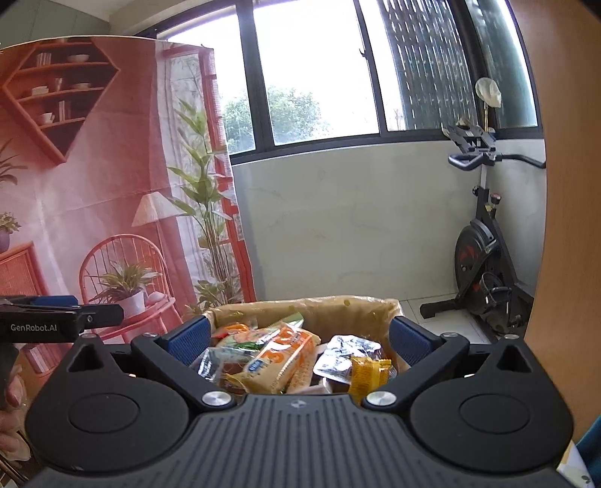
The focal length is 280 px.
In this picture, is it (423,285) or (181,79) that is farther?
(423,285)

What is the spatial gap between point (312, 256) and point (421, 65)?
1.495 m

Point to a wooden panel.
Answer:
[571,225]

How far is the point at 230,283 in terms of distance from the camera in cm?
145.7

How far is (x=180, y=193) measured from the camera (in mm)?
1195

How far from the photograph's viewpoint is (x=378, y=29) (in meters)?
1.417

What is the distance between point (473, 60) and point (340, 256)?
166.9 centimetres

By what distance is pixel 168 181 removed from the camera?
3.725 ft

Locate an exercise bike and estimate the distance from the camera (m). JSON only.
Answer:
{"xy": [484, 258], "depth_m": 1.112}

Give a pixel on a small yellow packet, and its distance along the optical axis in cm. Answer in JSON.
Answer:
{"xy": [366, 375], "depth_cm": 26.6}

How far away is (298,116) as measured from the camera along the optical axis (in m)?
1.664

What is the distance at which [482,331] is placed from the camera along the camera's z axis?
4.116ft

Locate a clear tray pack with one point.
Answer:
[349, 355]

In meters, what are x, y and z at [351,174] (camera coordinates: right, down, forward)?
(0.304, -0.424, 1.577)

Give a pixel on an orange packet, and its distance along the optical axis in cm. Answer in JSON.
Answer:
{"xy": [282, 356], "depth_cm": 29.6}

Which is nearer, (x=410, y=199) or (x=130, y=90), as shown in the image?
(x=130, y=90)

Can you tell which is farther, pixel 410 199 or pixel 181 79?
pixel 410 199

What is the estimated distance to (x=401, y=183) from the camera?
1.551 meters

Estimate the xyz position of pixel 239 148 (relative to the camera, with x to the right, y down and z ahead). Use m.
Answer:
(-0.398, -0.665, 1.765)

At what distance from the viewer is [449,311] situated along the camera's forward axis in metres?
1.514

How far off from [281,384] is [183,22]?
2399mm

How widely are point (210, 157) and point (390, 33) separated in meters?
1.460
